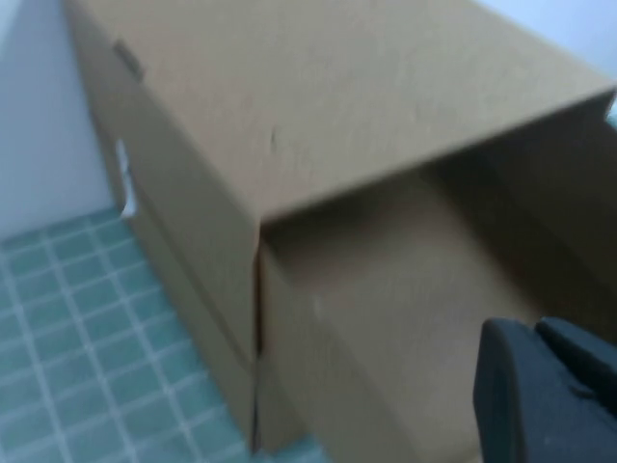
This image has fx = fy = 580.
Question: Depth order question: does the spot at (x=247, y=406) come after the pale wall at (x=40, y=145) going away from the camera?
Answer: no

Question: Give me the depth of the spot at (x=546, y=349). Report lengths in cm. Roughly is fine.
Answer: 10cm

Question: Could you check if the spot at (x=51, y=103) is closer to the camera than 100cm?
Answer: yes

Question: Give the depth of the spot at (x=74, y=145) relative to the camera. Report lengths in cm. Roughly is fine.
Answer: 61cm

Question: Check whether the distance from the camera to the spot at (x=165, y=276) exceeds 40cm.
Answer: yes

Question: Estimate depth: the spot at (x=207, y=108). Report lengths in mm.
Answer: 351mm

